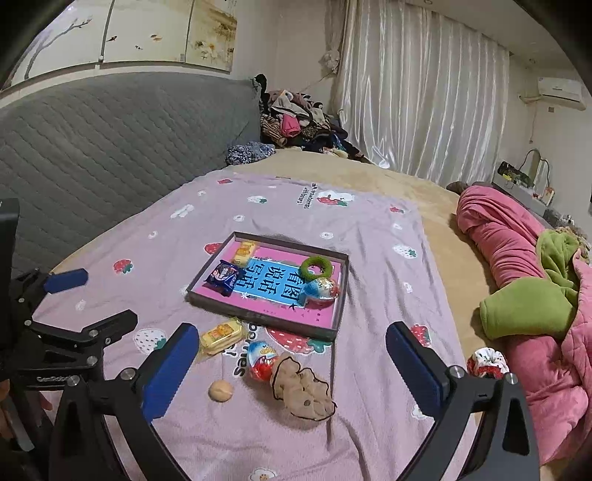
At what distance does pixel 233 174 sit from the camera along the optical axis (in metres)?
0.995

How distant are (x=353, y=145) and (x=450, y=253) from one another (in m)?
1.779

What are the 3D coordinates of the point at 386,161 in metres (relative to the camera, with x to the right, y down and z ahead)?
(1.000, -1.051, 2.152)

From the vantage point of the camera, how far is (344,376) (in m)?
0.320

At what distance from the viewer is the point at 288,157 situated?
55.89 inches

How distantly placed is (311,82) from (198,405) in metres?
2.891

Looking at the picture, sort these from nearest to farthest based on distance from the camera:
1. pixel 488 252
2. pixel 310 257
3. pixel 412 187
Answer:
pixel 310 257, pixel 488 252, pixel 412 187

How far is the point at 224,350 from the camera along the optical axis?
1.145ft

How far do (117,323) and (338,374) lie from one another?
313 millimetres

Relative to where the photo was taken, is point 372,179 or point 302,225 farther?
point 372,179

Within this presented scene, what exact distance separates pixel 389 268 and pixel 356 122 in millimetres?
2203

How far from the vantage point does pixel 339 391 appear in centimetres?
29.7

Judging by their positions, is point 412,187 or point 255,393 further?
point 412,187

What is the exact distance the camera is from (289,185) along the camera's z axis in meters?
0.927

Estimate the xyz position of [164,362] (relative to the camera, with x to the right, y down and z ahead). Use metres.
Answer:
(-0.052, 0.041, 0.073)

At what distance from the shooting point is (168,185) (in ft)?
2.872

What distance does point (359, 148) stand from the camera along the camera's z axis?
7.289 feet

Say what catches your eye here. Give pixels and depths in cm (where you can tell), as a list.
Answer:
- pink quilt (517, 240)
- beige scrunchie (302, 389): 24.6 cm
- red-and-white scrunchie (486, 360)
- chocolate egg (262, 360): 29.1 cm
- green blanket (525, 307)
